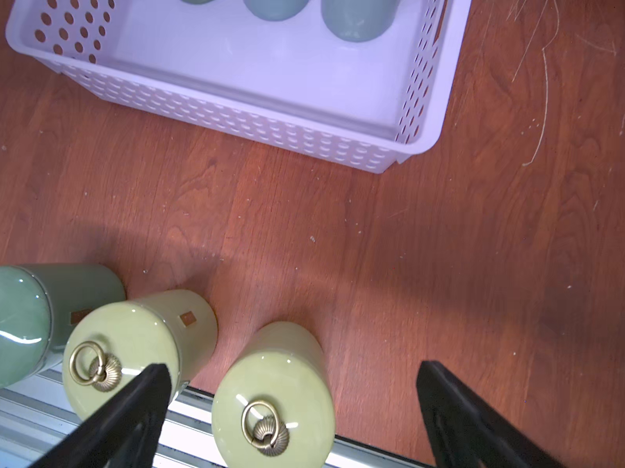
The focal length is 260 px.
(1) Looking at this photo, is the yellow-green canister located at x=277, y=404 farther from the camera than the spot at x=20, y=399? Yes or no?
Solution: No
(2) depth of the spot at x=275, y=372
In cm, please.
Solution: ~15.5 cm
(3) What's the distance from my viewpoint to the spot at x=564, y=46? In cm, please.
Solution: ~27.8 cm
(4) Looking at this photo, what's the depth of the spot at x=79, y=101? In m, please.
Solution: ~0.267 m
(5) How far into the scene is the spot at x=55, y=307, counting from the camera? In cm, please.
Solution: ~17.6 cm
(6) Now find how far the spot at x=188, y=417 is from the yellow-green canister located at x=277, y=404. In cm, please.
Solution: ~14.8 cm
